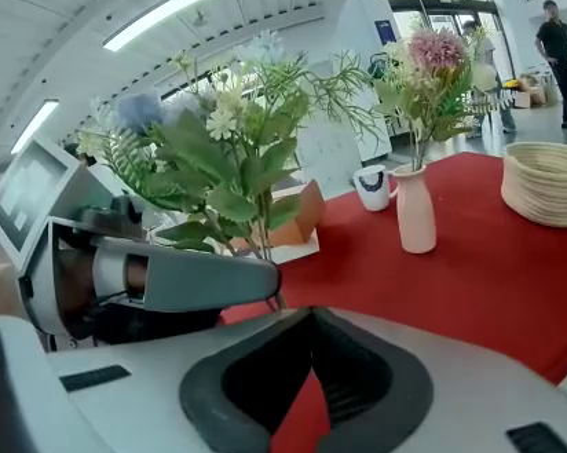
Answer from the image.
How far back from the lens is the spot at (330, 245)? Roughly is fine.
39 centimeters from the camera.
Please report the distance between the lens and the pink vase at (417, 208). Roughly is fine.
25 centimeters, roughly.
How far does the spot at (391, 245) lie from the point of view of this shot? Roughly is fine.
Roughly 32 centimeters.
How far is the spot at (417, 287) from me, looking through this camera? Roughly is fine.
I'd estimate 22 centimeters.
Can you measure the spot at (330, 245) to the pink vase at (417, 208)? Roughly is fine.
Just about 18 centimeters.
